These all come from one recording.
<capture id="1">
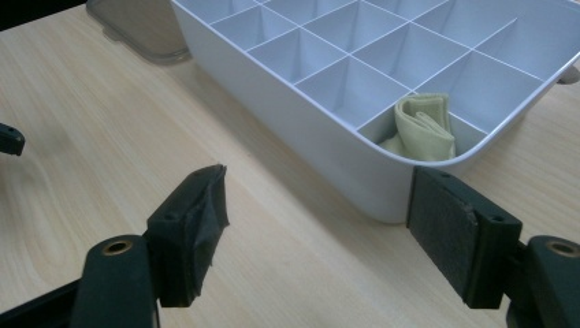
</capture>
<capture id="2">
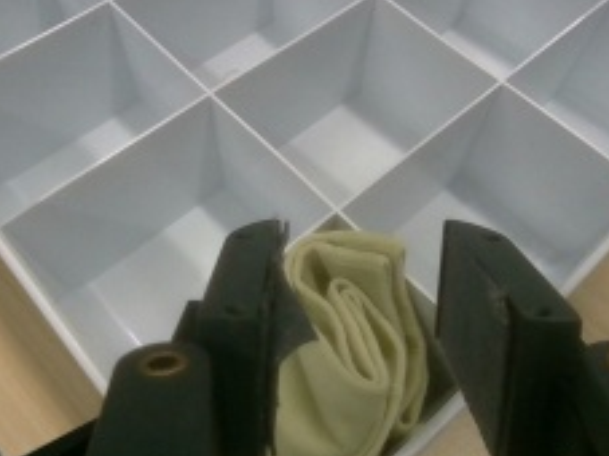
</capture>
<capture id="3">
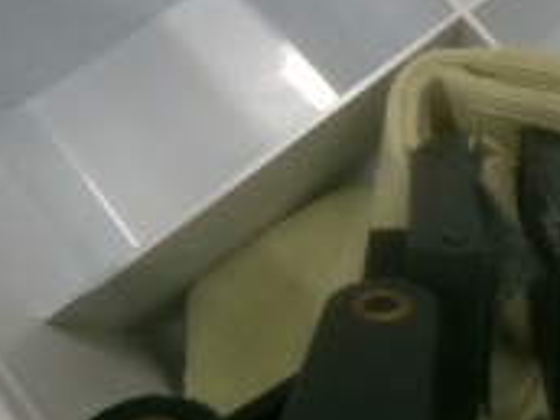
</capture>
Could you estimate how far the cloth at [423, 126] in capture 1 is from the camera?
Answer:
18.4 centimetres
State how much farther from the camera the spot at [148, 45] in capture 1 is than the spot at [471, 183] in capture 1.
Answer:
12.9 centimetres
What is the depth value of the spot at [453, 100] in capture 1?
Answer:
27.1 centimetres
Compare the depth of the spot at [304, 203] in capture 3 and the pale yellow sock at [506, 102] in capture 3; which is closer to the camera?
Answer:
the pale yellow sock at [506, 102] in capture 3
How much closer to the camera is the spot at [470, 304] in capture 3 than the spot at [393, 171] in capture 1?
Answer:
8.2 centimetres
